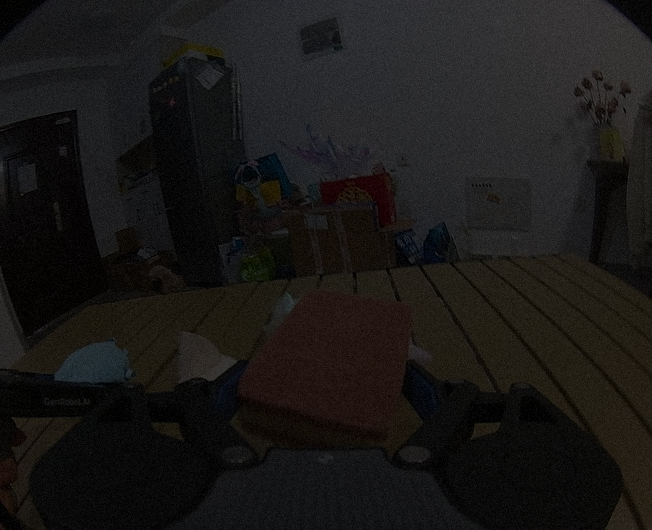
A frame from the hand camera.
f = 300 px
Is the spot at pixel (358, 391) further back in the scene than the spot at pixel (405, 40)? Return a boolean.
false
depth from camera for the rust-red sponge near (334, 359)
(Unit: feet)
0.4
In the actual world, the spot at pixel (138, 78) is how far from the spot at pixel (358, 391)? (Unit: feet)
11.5
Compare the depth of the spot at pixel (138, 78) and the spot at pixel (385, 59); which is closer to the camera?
spot at pixel (385, 59)
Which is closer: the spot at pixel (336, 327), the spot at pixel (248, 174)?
spot at pixel (336, 327)
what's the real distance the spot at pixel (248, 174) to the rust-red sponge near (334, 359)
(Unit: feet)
6.8
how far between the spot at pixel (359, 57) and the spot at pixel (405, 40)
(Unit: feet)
1.1
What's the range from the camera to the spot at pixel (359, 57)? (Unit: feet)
5.2
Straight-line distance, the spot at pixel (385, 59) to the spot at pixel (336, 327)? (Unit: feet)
7.0
